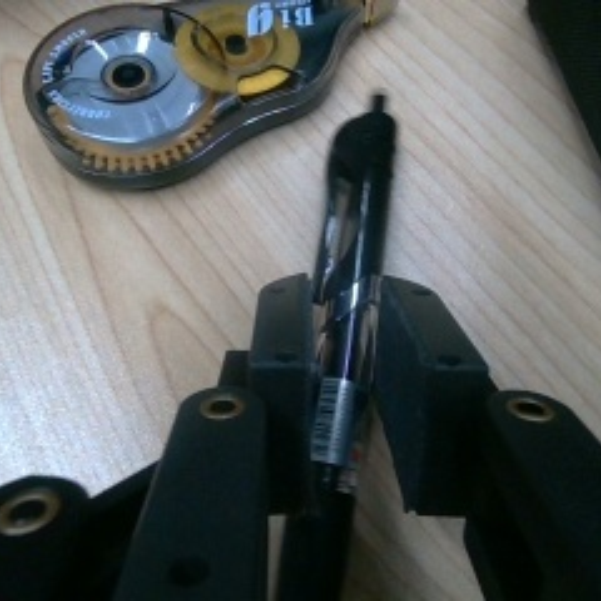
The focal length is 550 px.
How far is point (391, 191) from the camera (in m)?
0.128
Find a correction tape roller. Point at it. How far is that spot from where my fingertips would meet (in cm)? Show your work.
Where the fingertips would meet: at (332, 331), depth ≈ 11.2 cm
Correction tape roller: at (159, 81), depth ≈ 12.8 cm
Forward = object depth - fingertip depth = 12.8 - 11.2 = 1.6 cm
Right of the fingertips ≈ -4.0 cm
Down from the fingertips ≈ -5.8 cm
Straight-line distance = sqrt(forward^2 + right^2 + down^2) = sqrt(1.6^2 + (-4.0)^2 + (-5.8)^2) = 7.2 cm
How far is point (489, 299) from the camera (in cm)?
12.0
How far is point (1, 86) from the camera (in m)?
0.144
